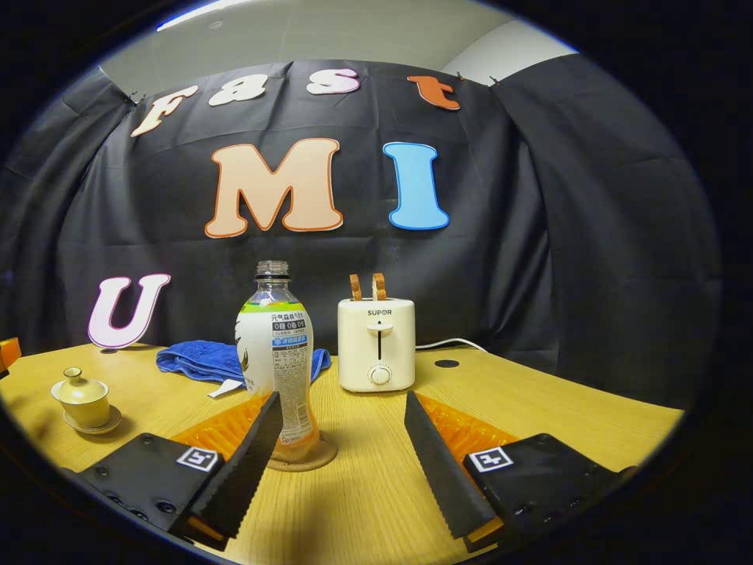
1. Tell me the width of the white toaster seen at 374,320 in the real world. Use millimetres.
approx. 127 mm
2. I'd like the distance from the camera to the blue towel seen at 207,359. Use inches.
approx. 19.6 in
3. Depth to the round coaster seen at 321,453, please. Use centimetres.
approx. 21.2 cm
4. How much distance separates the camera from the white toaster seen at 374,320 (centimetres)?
approx. 38.3 cm
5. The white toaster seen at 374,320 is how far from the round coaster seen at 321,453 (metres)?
approx. 0.232 m
